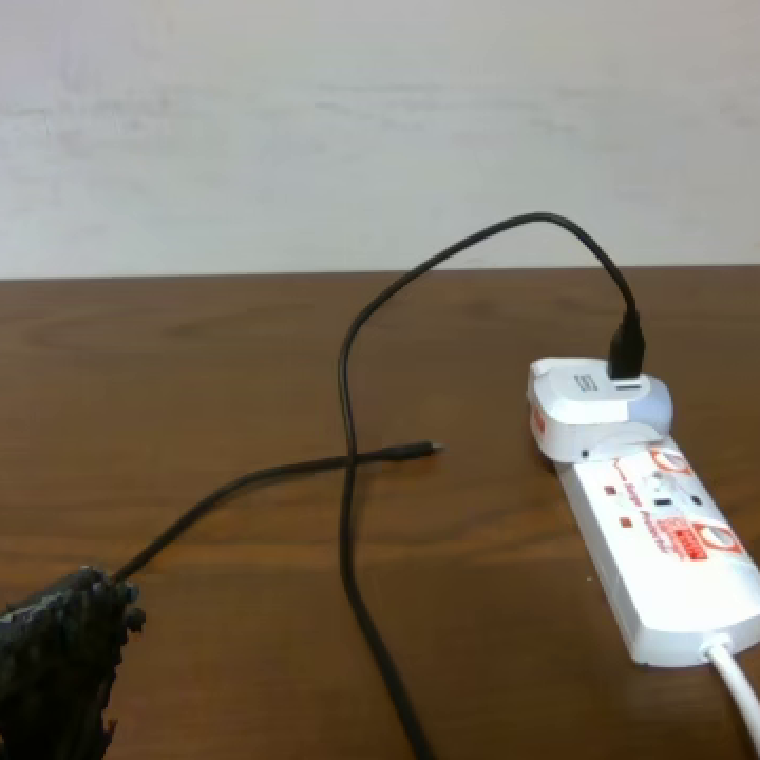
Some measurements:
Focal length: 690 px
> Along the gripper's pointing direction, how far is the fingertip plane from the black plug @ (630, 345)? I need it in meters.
Measured along the approach axis, the fingertips are short of the black plug @ (630, 345) by 0.257 meters.
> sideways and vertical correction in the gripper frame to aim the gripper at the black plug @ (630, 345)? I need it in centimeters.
Aligning the claw with the black plug @ (630, 345) in the tool frame takes 9.4 centimeters to the right and 6.1 centimeters down.
